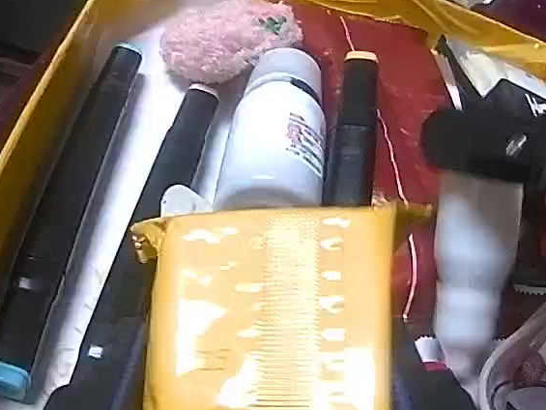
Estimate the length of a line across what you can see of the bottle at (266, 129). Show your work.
Actual size ≈ 3.0 cm
Edge pixels: (230, 128), (324, 132)
Size in pixels = √((324 − 230)² + (132 − 128)²) = 94 px
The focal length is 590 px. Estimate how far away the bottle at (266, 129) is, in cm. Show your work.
Depth = focal length × actual size / size in pixels = 590 × 3.0 / 94 = 18.8 cm
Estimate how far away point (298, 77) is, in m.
0.209
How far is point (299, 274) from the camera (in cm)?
10.4
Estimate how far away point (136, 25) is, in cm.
24.5
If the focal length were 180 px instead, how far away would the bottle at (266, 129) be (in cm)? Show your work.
Depth = focal length × actual size / size in pixels = 180 × 3.0 / 94 = 5.7 cm
